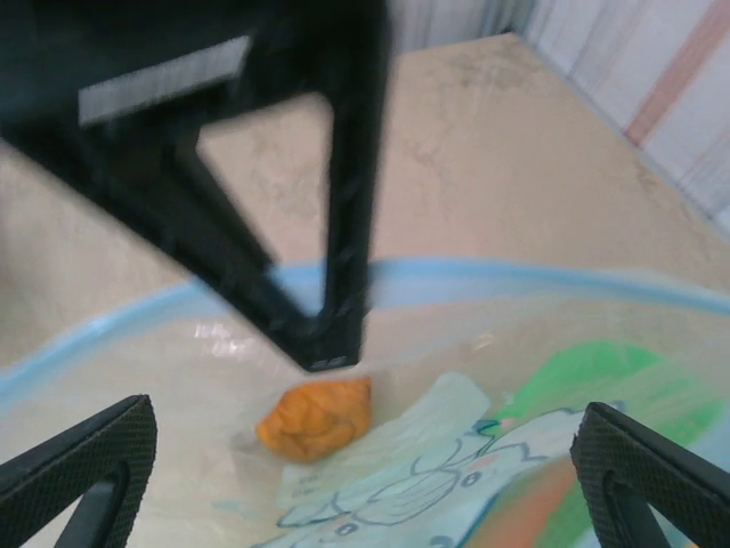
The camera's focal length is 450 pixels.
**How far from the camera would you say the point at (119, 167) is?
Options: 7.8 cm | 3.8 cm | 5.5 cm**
7.8 cm

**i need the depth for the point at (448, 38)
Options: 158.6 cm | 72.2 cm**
72.2 cm

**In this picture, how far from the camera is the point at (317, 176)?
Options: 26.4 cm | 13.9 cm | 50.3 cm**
50.3 cm

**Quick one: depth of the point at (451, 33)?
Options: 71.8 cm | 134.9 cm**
71.8 cm

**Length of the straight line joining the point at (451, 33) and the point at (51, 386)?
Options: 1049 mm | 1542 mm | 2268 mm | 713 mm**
713 mm

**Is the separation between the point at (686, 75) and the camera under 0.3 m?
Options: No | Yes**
No

